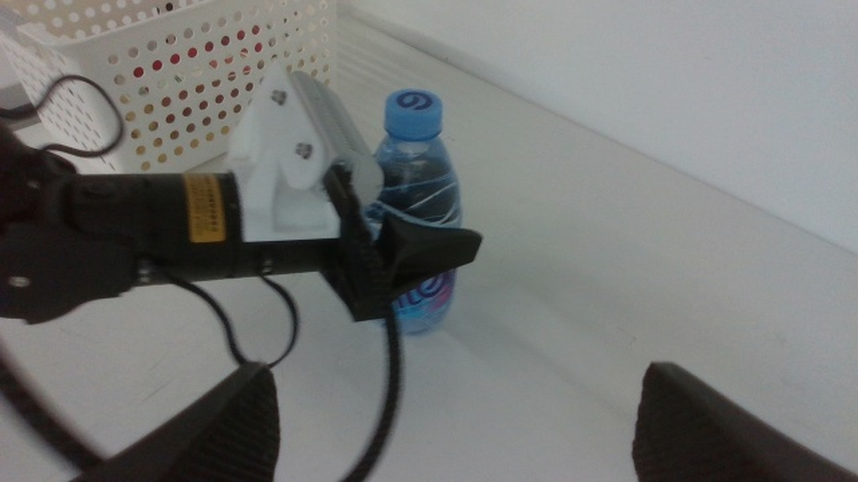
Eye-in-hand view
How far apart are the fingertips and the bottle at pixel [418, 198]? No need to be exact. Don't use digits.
Twenty-two centimetres.

